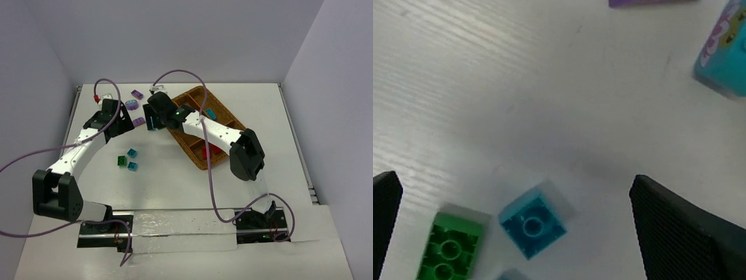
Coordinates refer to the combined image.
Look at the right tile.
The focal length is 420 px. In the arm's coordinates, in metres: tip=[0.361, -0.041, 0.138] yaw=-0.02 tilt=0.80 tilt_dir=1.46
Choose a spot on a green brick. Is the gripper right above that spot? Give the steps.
Green brick: pixel (448, 255)
Spot straight below the gripper: (504, 140)
Offset right in the image: about -0.036 m
Offset up in the image: about -0.072 m
Image right, in the arm's axes = (cos(yaw), sin(yaw)) = (cos(-0.02), sin(-0.02)) = (1.000, -0.020)
Image up, in the arm's axes = (-sin(yaw), cos(yaw)) = (0.020, 1.000)
Move = offset right * image right + offset up * image up = -0.036 * (1.000, -0.020) + (-0.072) * (0.020, 1.000) = (-0.037, -0.071) m
Goal = tip + move = (0.361, -0.041) + (-0.037, -0.071) = (0.324, -0.112) m
Distance to move = sqrt((-0.037)^2 + (-0.071)^2) = 0.080 m
Lined up (within 0.02 m)? 0.080 >= 0.02, so no
